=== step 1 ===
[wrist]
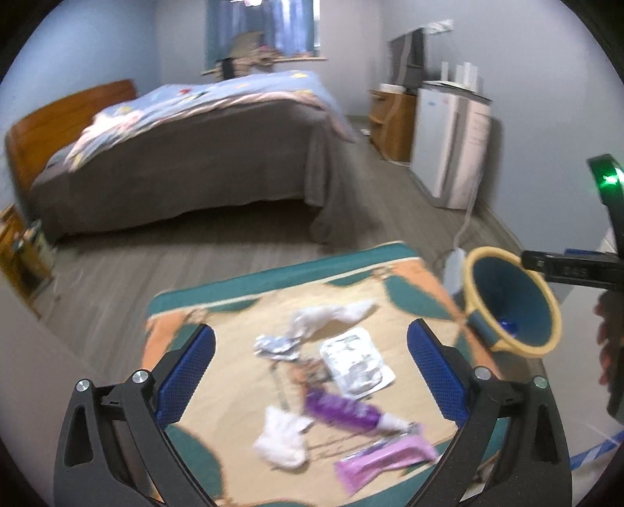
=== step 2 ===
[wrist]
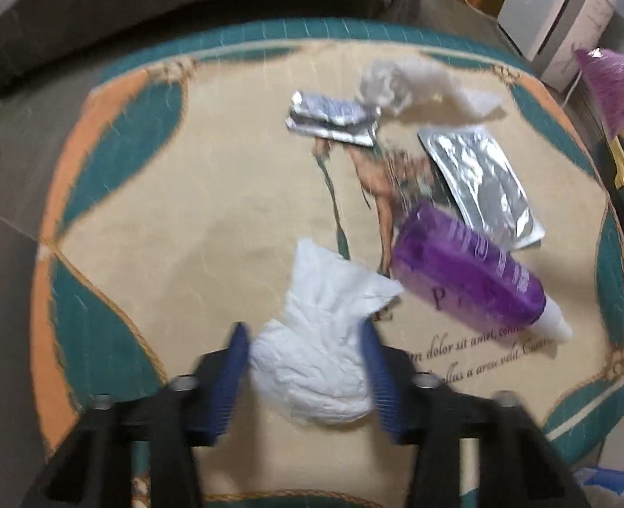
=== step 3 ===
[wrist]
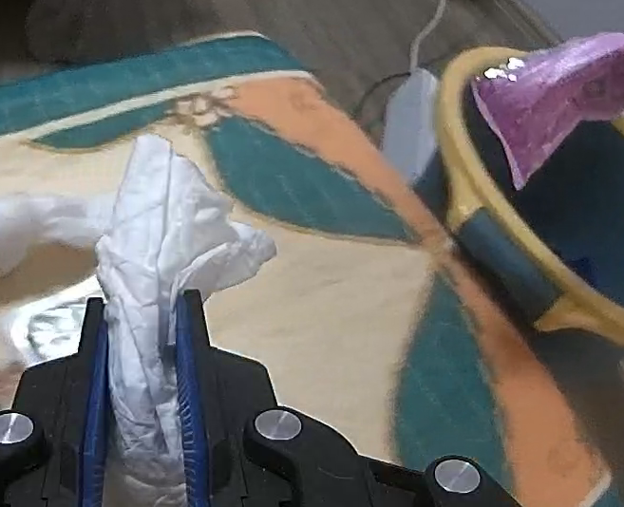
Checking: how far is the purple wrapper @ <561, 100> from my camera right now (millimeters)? 220mm
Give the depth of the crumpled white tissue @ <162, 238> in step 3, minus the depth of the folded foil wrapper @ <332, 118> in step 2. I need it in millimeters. -41mm
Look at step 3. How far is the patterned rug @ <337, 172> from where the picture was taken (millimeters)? 342mm
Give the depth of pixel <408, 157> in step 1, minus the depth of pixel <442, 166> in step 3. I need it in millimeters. 1157mm
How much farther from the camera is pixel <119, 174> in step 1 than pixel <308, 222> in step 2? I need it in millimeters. 567mm
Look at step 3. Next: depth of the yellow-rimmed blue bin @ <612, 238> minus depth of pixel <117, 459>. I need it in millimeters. 382mm
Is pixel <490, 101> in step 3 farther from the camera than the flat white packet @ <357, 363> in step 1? No
